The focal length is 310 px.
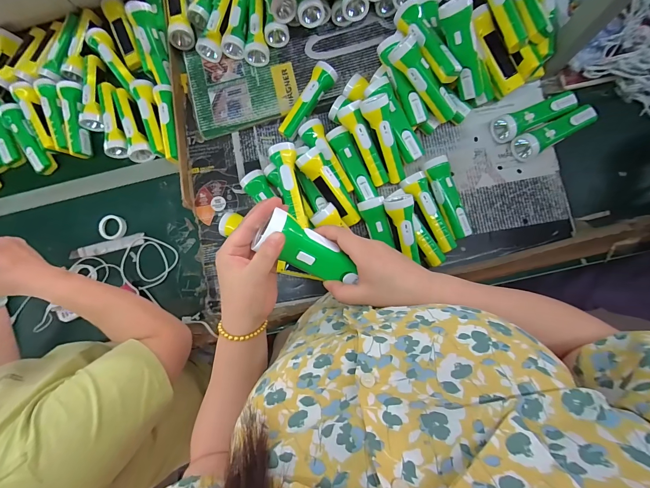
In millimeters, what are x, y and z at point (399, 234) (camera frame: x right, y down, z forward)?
(143, -19, 584)

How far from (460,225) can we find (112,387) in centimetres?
63.6

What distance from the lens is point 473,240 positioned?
2.155ft

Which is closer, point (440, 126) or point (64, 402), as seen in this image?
point (64, 402)

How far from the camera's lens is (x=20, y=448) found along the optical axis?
0.33m

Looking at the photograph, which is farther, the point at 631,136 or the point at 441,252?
the point at 631,136

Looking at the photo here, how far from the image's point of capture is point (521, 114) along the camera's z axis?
63.3 centimetres

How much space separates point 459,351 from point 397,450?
9.2 cm

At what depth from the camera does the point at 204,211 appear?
2.250 feet

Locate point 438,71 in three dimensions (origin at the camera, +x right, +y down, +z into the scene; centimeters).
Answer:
(21.3, -32.6, 57.6)

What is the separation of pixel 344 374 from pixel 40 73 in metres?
0.98

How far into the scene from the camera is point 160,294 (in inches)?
27.28

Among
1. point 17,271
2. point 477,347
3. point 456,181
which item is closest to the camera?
point 477,347

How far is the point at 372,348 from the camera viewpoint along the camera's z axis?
0.848 feet

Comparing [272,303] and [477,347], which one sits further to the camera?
[272,303]

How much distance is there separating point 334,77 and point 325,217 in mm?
316

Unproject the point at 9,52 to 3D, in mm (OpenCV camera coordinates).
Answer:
(-769, -466, 742)

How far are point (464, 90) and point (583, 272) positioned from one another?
2.404 feet

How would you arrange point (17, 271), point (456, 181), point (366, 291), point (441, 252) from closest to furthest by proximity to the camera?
point (366, 291), point (17, 271), point (441, 252), point (456, 181)

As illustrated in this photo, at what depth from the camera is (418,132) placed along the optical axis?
0.68 m

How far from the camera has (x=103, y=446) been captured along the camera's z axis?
0.37 meters

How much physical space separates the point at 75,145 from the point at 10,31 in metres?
0.35

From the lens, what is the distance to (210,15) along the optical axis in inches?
27.35
